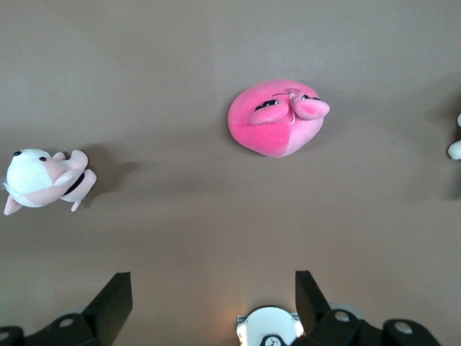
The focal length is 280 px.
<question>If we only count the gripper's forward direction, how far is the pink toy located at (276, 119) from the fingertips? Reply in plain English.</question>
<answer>Approximately 29.9 centimetres.</answer>
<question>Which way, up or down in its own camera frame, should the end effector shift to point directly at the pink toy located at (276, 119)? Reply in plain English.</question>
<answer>Move the hand up.</answer>
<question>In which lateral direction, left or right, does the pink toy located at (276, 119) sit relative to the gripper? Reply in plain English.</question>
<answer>Pretty sure it's right.</answer>
